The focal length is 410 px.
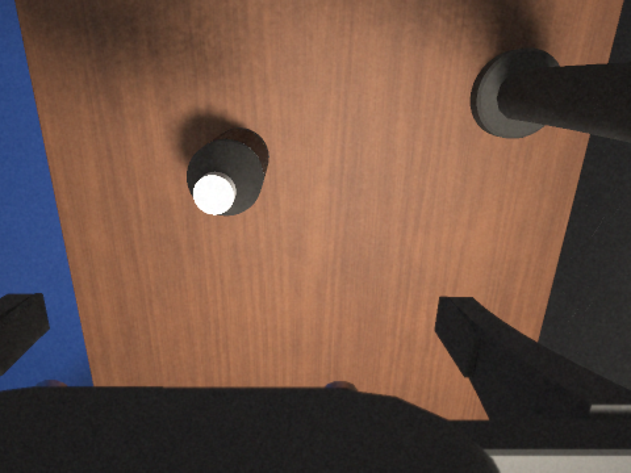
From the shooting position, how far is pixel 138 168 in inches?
18.01

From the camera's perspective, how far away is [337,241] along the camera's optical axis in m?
0.503

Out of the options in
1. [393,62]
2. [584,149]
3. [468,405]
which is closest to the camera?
[393,62]

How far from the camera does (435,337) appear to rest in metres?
0.559

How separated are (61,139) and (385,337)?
0.466 meters

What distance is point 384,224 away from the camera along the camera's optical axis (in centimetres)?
49.8

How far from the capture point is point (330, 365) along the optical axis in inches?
22.31

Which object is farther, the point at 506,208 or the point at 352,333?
the point at 352,333

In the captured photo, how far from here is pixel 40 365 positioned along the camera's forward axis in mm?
1514

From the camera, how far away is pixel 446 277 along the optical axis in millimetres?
529

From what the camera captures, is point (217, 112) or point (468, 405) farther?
point (468, 405)

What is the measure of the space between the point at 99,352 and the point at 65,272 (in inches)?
40.63

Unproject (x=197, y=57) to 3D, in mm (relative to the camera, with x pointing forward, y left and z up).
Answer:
(421, 124, 189)

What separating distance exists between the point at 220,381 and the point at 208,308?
119mm

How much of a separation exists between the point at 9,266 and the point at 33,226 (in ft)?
0.612

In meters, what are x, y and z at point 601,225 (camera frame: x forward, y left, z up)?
(0.620, -0.415, 0.016)

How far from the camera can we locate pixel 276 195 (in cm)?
47.8
